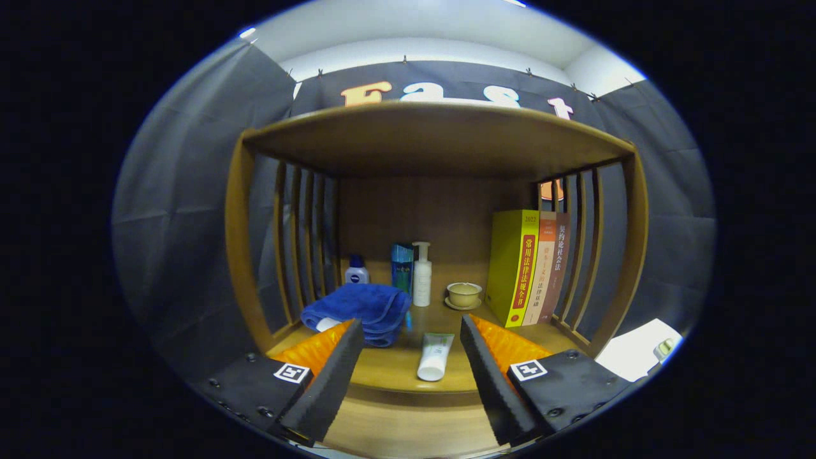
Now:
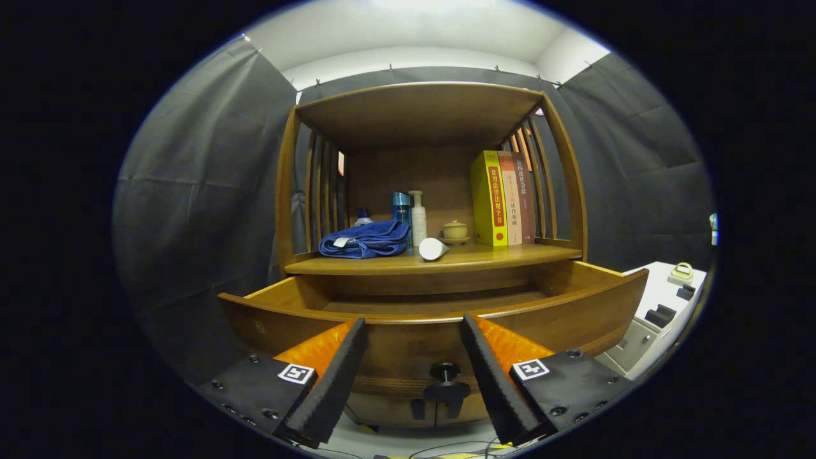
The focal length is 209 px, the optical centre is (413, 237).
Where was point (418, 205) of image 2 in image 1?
[423, 260]
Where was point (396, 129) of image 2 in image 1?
[403, 158]
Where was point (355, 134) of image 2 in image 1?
[348, 160]
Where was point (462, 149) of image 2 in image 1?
[488, 184]
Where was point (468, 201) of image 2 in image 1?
[485, 255]
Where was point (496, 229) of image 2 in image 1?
[513, 311]
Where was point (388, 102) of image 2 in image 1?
[393, 127]
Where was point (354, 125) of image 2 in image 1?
[342, 153]
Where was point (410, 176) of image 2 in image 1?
[417, 217]
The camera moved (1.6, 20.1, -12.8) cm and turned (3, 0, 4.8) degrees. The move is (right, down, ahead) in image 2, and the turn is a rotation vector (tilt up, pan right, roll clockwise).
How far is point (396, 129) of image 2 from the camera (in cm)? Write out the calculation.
In image 1: (403, 158)
Lens distortion: too large to triangulate
Estimated depth ≈ 52.2 cm
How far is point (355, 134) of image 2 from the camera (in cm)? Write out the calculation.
In image 1: (348, 160)
Lens distortion: too large to triangulate
Estimated depth ≈ 52.5 cm
